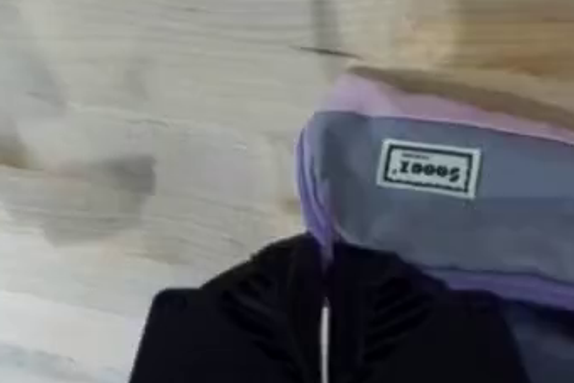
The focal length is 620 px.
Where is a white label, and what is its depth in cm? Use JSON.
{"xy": [436, 167], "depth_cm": 24.4}
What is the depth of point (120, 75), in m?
0.32
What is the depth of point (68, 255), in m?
0.38
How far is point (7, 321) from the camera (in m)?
0.42
